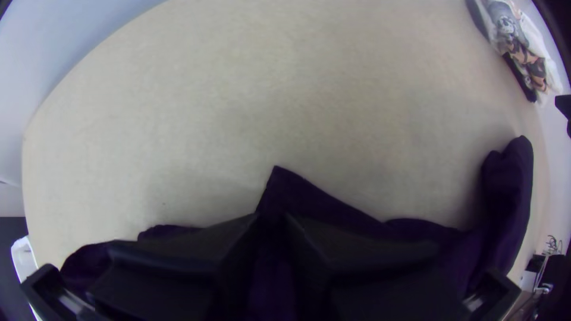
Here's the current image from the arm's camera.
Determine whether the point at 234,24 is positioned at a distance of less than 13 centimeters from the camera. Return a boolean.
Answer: false
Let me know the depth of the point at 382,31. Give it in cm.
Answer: Approximately 15.9 centimeters.
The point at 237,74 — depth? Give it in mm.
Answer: The camera is 158 millimeters from the point at 237,74.
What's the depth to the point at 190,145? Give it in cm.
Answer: Roughly 15.2 centimeters from the viewpoint.
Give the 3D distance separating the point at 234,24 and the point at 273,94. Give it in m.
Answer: I'd say 0.091 meters.
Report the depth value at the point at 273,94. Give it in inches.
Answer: I'd say 6.1 inches.
